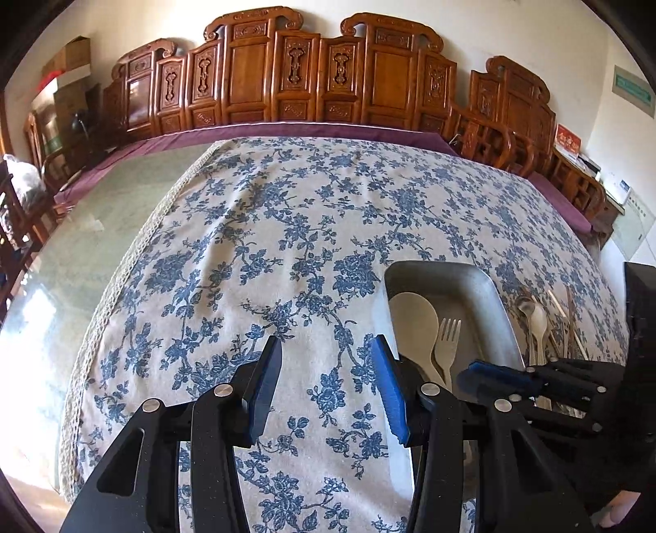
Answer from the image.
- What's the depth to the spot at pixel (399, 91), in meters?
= 0.963
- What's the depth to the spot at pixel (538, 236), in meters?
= 0.391
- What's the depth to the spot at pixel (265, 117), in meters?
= 1.056
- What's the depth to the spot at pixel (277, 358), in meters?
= 0.113
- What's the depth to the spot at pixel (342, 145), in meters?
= 0.549
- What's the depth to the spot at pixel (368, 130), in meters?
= 1.000
